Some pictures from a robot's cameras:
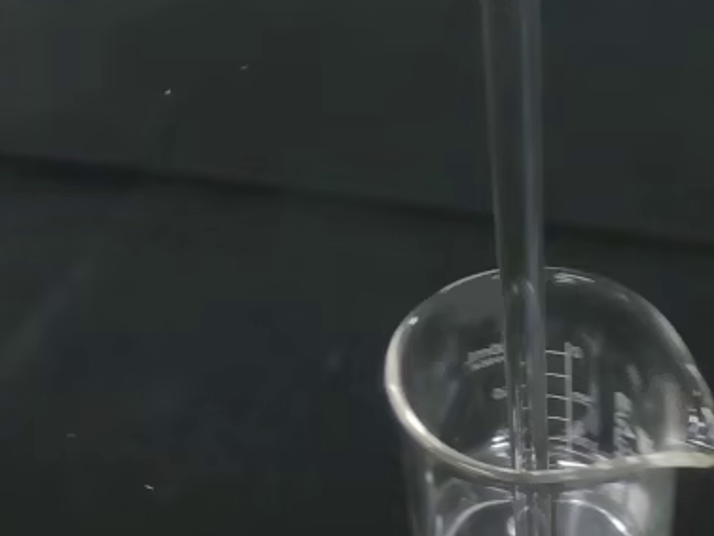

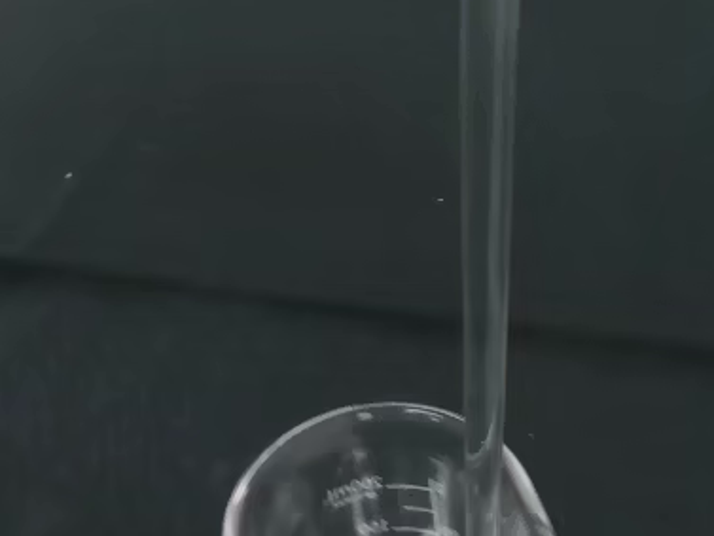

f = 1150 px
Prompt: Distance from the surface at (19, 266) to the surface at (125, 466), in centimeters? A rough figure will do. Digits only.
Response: 13

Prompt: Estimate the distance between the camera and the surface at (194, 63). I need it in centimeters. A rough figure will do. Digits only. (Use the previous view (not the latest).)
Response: 58

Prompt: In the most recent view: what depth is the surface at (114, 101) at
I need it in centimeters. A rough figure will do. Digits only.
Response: 59

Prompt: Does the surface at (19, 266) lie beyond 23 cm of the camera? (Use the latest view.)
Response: Yep.

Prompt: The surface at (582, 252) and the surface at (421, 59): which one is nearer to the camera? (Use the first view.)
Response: surface at (582, 252)

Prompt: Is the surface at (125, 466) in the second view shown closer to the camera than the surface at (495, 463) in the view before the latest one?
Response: Nope.

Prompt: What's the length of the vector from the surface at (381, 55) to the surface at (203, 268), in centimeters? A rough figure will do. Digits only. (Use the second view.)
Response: 18

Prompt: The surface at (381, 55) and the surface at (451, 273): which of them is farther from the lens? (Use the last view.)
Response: surface at (381, 55)

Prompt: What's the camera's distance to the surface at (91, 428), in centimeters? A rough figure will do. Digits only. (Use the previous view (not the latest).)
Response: 40

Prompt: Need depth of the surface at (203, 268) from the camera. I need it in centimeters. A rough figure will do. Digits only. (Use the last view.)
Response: 48

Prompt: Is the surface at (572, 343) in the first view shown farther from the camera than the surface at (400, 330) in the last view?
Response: Nope.

